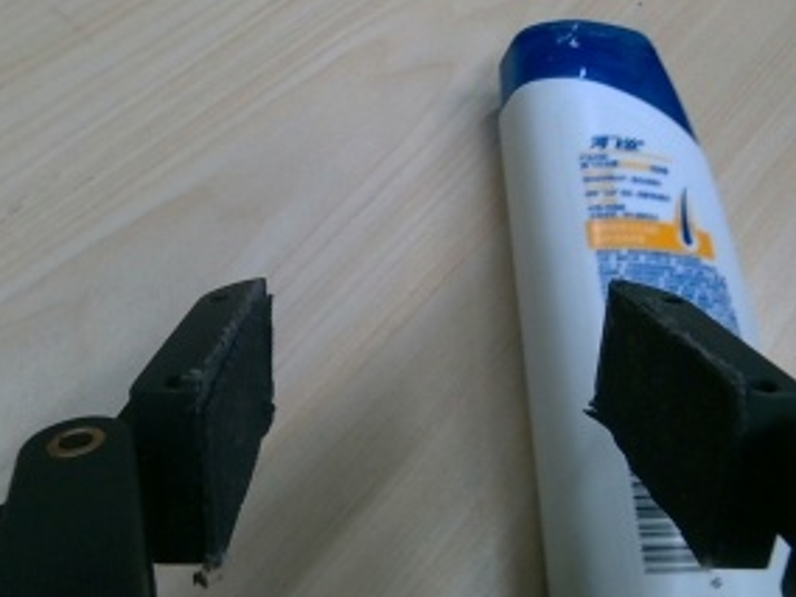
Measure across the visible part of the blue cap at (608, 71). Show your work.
Real size ≈ 4.6 cm
Edges: (505, 55), (671, 82)
Apparent size = √((671 - 505)² + (82 - 55)²) = 168 px
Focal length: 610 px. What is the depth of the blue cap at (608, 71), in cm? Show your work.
Depth = focal length × real size / apparent size = 610 × 4.6 / 168 = 16.7 cm
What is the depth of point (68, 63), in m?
0.182
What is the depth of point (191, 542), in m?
0.072
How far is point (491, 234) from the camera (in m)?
0.180
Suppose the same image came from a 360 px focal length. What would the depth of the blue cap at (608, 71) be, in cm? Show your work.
Depth = focal length × real size / apparent size = 360 × 4.6 / 168 = 9.9 cm
